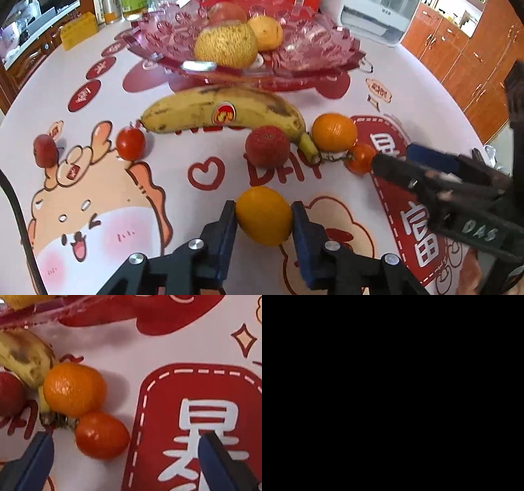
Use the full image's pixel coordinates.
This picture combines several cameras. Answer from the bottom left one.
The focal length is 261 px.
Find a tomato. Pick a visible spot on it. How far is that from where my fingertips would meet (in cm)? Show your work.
Where the fingertips would meet: pixel (127, 439), depth: about 12.9 cm
Tomato: pixel (101, 435), depth: about 13.8 cm
Forward = object depth - fingertip depth = 13.8 - 12.9 = 0.9 cm
Right of the fingertips: about -1.4 cm
Down from the fingertips: about 0.1 cm
Distance = sqrt(forward^2 + right^2 + down^2) = sqrt(0.9^2 + (-1.4)^2 + 0.1^2) = 1.7 cm
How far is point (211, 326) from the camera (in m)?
0.202
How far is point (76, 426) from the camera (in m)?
0.145
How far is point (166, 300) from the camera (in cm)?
23.0
